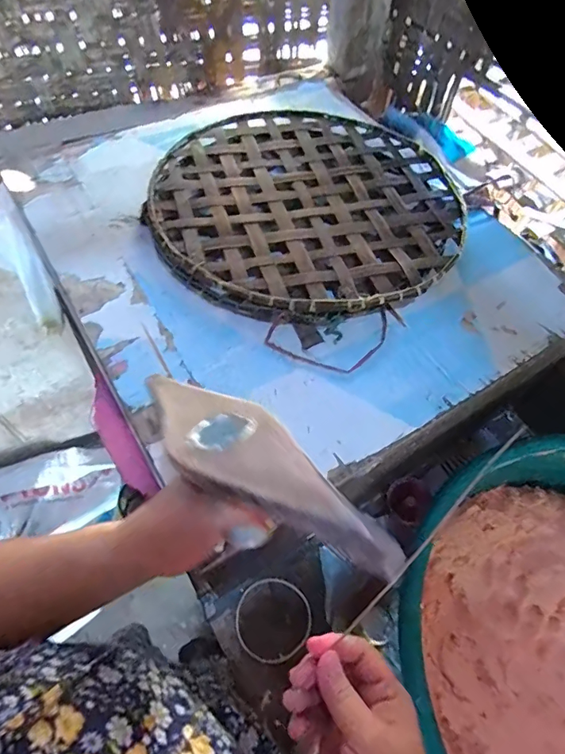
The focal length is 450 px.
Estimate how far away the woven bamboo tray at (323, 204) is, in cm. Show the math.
Endpoints: (142, 216), (466, 216)
Physical size: about 41.1 cm
Apparent size = 466 - 142 = 324 px
Depth = focal length * physical size / apparent size = 450 * 41.1 / 324 = 57.1 cm
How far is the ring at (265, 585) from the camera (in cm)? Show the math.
Endpoints: (273, 577), (273, 666)
Physical size: about 10.6 cm
Apparent size = 666 - 577 = 89 px
Depth = focal length * physical size / apparent size = 450 * 10.6 / 89 = 53.6 cm
